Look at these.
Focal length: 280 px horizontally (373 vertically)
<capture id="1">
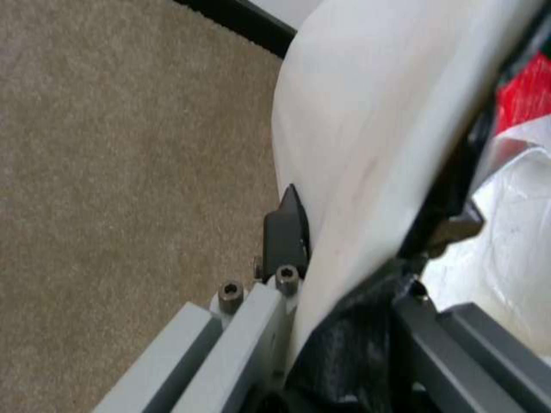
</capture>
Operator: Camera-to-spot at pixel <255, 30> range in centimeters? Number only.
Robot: 46.0
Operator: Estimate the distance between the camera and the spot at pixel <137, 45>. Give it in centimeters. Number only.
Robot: 38.3
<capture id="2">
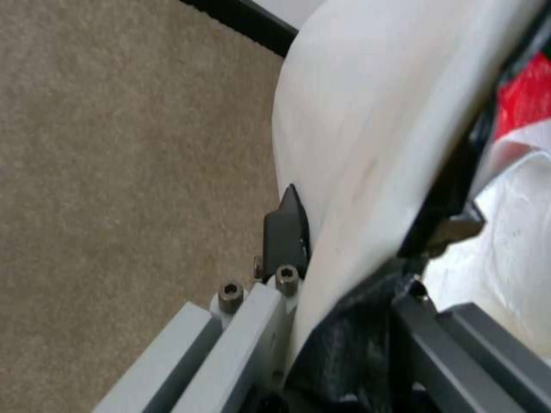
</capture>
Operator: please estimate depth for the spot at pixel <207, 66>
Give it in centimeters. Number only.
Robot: 42.9
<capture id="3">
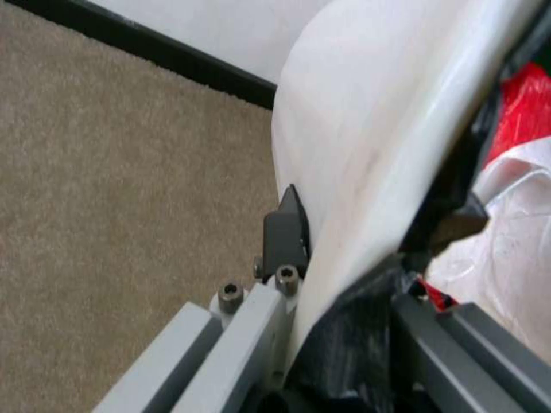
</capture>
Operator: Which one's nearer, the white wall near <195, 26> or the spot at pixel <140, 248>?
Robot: spot at pixel <140, 248>
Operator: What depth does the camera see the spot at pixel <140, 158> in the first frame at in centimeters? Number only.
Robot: 35.6
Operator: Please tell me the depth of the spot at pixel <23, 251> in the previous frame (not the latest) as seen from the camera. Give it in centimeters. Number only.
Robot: 28.5
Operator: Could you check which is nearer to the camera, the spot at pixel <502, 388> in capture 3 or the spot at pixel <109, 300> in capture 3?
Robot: spot at pixel <502, 388> in capture 3
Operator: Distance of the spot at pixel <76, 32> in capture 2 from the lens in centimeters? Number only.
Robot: 35.1
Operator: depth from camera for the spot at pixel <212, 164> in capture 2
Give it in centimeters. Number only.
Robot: 40.1
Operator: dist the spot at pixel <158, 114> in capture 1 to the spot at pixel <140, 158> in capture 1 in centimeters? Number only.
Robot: 5.3
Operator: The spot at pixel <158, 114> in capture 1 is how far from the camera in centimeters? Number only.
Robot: 37.7
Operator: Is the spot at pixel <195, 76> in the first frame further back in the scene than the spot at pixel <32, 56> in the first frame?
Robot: yes
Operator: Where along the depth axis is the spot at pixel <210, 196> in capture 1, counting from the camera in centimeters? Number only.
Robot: 38.8
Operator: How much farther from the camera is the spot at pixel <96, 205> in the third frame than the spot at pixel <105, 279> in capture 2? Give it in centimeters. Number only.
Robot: 8.5
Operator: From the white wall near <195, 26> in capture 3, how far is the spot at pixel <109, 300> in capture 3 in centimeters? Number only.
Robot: 34.7
